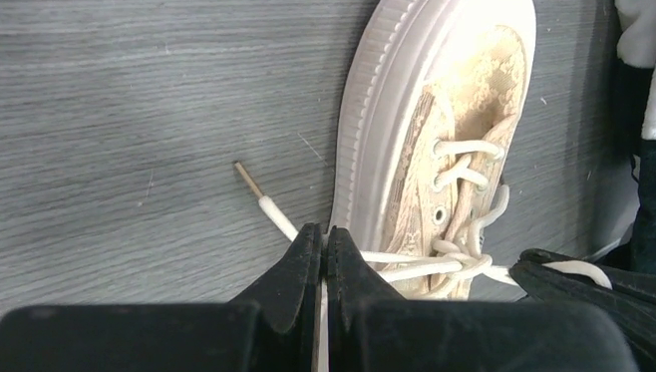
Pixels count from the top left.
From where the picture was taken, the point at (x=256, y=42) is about 180mm away.
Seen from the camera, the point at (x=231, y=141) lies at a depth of 186mm.
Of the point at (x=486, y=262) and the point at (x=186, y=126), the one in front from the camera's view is the point at (x=186, y=126).
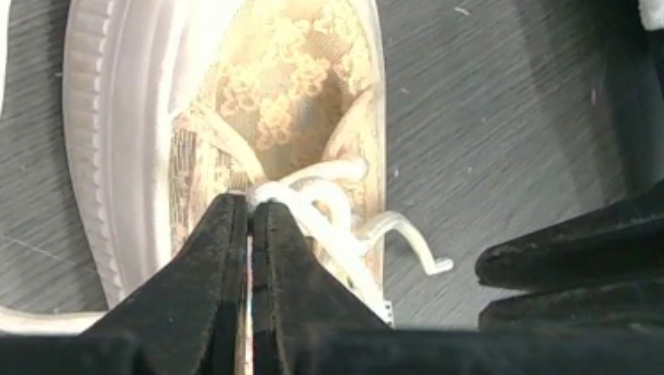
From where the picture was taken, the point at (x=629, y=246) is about 209mm away.
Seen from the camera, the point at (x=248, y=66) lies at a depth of 207mm.
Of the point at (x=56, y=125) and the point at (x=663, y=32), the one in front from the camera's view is the point at (x=56, y=125).
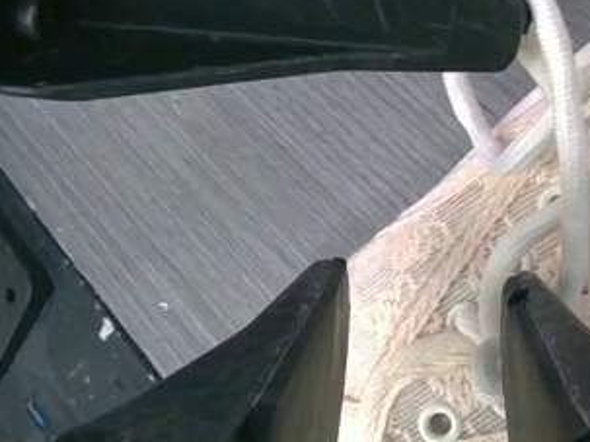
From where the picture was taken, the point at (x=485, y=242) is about 170mm away.
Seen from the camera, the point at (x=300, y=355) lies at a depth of 104mm.
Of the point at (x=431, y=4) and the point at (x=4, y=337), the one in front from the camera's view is the point at (x=431, y=4).
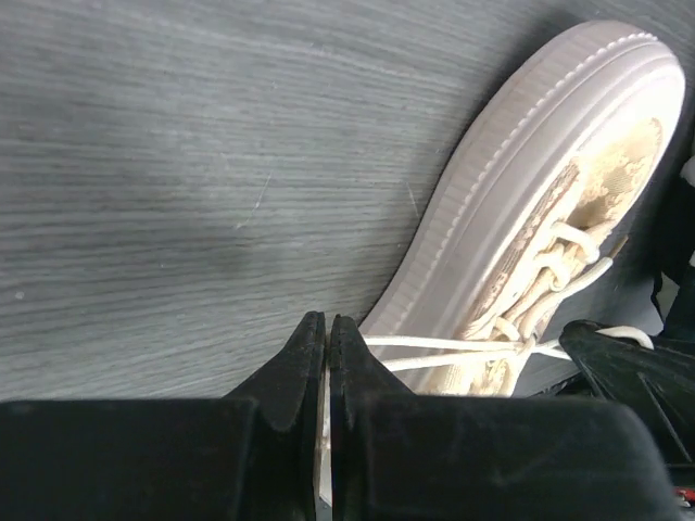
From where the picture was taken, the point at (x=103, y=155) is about 119mm away.
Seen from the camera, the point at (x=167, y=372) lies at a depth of 162mm.
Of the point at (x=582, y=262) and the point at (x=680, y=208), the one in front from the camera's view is the point at (x=582, y=262).
